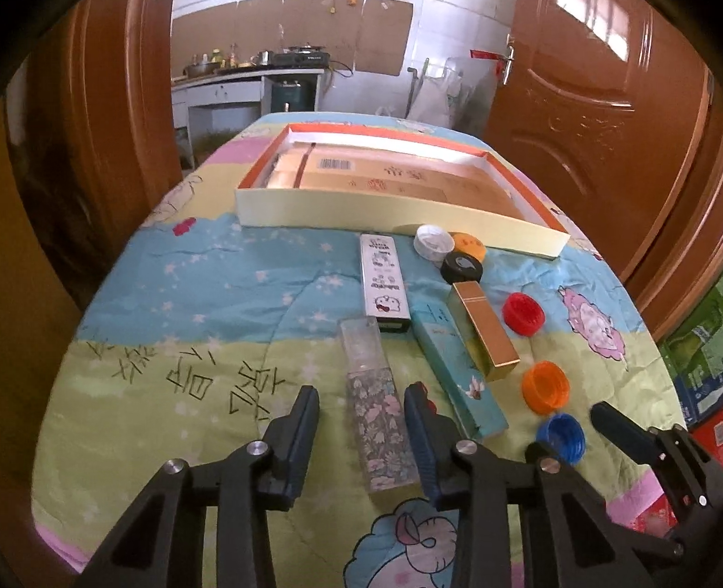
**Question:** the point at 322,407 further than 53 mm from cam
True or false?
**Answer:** True.

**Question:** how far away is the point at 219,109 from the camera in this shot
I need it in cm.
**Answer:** 149.2

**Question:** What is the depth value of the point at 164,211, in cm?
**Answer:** 21.7

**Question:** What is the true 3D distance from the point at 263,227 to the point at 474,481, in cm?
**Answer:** 21.0

